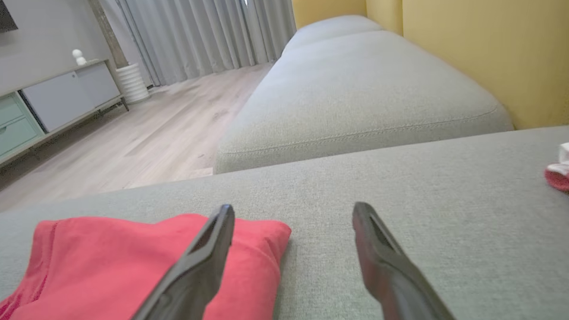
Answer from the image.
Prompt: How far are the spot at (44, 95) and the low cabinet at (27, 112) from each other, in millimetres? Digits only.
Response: 183

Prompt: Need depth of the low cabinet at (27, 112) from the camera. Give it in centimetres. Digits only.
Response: 193.4

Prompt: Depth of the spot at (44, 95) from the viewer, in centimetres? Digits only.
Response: 205.7

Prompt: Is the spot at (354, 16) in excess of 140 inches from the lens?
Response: No

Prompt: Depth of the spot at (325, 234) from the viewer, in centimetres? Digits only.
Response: 22.8

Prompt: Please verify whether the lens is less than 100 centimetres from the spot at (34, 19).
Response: No

